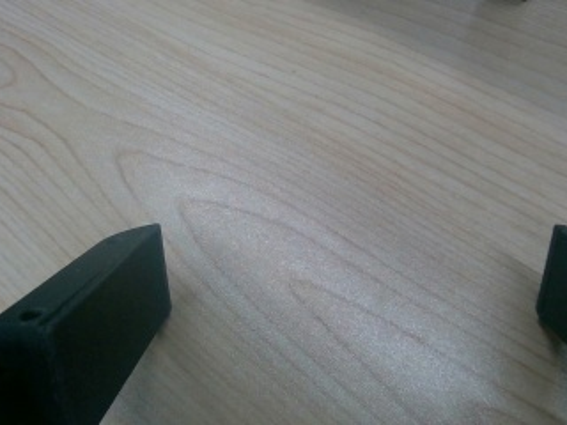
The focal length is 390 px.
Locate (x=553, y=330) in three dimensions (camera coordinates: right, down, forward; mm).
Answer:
(54, 24, 72)

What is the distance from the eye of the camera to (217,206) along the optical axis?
3.73 inches

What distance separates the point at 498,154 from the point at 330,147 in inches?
1.70

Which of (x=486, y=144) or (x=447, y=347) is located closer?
(x=447, y=347)

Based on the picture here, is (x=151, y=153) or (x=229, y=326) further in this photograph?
(x=151, y=153)

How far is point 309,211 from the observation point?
0.09m

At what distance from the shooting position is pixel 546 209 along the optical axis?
0.09 meters

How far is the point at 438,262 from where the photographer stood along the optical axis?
8.3 cm

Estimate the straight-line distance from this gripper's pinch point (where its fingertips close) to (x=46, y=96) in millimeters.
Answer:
95

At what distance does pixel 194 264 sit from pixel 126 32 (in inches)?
3.25

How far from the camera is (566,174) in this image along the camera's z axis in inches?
3.54

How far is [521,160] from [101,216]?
0.10 metres

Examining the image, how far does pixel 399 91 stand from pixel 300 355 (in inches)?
2.95

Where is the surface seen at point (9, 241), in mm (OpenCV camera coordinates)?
(-64, 7, 95)

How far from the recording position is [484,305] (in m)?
0.08

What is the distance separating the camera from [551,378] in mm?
71

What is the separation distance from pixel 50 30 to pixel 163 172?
7.0cm

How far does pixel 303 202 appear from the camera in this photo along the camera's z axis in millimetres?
93

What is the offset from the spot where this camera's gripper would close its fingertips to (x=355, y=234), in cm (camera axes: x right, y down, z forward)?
(-0.2, -0.1, -2.3)

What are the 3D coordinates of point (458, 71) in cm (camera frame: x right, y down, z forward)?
(5.1, -4.1, 10.7)

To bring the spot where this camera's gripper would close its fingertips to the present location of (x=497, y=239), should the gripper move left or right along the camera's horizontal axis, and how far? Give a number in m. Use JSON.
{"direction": "right", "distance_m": 0.030}

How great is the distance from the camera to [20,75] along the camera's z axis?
12.0cm

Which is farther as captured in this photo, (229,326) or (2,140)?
(2,140)

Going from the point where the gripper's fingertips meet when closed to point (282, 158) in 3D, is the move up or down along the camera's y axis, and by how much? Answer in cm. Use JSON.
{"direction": "up", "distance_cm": 2.0}

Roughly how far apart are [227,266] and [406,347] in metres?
0.04
